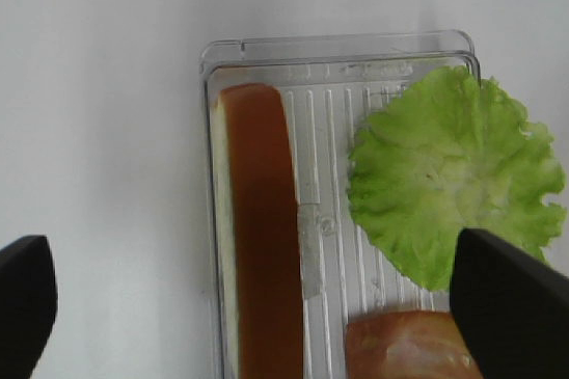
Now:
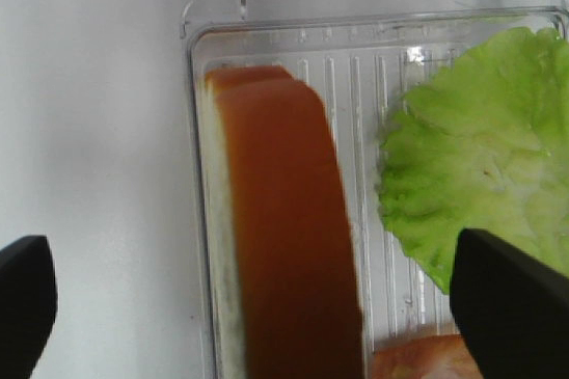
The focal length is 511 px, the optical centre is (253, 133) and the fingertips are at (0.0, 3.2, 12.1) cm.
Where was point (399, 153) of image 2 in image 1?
[362, 162]
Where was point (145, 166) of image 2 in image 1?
[171, 172]
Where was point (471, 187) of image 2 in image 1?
[418, 187]
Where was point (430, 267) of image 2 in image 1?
[390, 253]
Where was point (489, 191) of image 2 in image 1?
[431, 190]
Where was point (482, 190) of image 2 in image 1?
[426, 189]
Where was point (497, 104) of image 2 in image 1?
[433, 123]
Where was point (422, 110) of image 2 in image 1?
[379, 129]
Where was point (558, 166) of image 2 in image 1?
[474, 165]
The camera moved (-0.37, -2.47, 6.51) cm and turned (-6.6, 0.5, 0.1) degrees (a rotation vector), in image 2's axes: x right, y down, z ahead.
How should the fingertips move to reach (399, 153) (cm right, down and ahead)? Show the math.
Match in image 1: (362, 162)
Lens distortion: small
Without the rotation = (362, 162) rotated by (6.6, -0.5, -0.1) degrees = (357, 103)
Shift in y = 103 - 153 = -50 px
Pixels from centre = 103 - 133 = -30 px
Depth = (focal length * move down - pixels from centre * move ahead) / shift = (511 * (-2.47) - (-30) * 6.51) / (-50) = (-1262.17 - (-195.3)) / (-50) = -1066.87 / (-50) = 21.3 cm
Right of the camera = (x - centre x) * depth / focal length = (399 - 253) * 21.3 / 511 = 6.1 cm
Down from the camera = (y - centre y) * depth / focal length = (153 - 133) * 21.3 / 511 = 0.8 cm
From the fingertips = (right, down, depth) - fingertips = (6.1, 0.8, 21.3) - (0.0, 3.2, 12.1) = (6.1, -2.4, 9.2) cm
Would closing now pinch that exact spot? no
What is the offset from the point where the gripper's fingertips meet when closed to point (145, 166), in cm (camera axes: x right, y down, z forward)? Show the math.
Match in image 1: (171, 172)
Lens distortion: small
Without the rotation = (171, 172) rotated by (6.6, -0.5, -0.1) degrees = (167, 113)
Shift in y = 113 - 166 = -53 px
Pixels from centre = 113 - 133 = -20 px
Depth = (focal length * move down - pixels from centre * move ahead) / shift = (511 * (-2.47) - (-20) * 6.51) / (-53) = (-1262.17 - (-130.2)) / (-53) = -1131.97 / (-53) = 21.4 cm
Right of the camera = (x - centre x) * depth / focal length = (145 - 253) * 21.4 / 511 = -4.5 cm
Down from the camera = (y - centre y) * depth / focal length = (166 - 133) * 21.4 / 511 = 1.4 cm
From the fingertips = (right, down, depth) - fingertips = (-4.5, 1.4, 21.4) - (0.0, 3.2, 12.1) = (-4.5, -1.8, 9.3) cm
Would closing now pinch that exact spot? no
